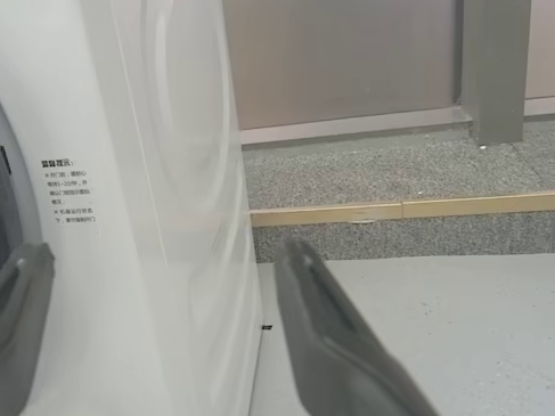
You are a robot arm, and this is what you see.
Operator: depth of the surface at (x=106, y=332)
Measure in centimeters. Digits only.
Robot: 40.5
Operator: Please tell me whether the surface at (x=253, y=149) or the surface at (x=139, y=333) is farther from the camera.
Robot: surface at (x=253, y=149)
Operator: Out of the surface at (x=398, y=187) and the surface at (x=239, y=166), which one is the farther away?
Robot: surface at (x=398, y=187)
